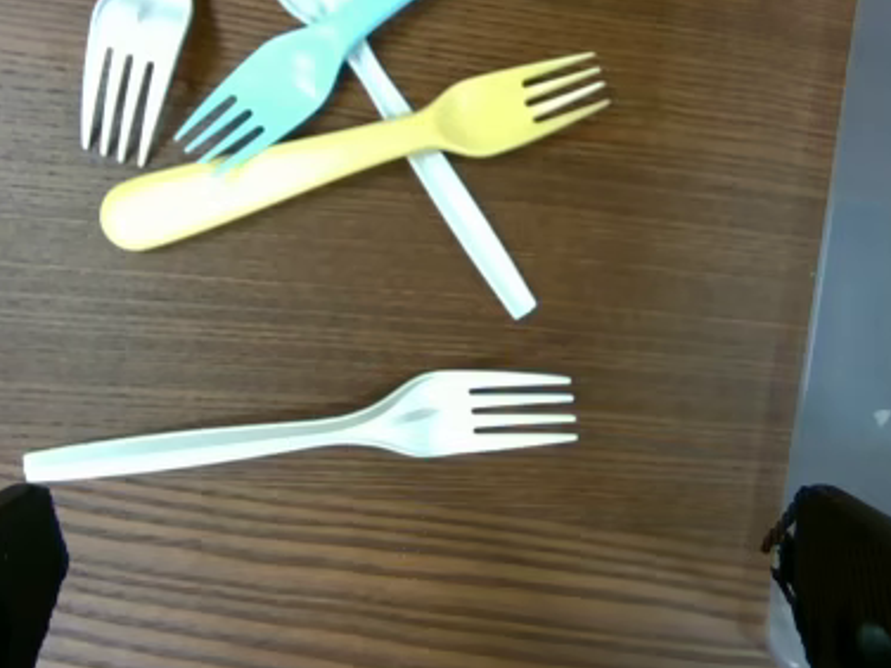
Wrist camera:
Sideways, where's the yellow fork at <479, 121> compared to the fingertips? right: 1.6cm
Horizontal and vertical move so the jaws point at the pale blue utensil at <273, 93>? left: 4.6cm / up: 1.3cm
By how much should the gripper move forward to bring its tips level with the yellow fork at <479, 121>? around 16.4cm
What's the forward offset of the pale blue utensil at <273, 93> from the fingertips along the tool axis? around 15.7cm
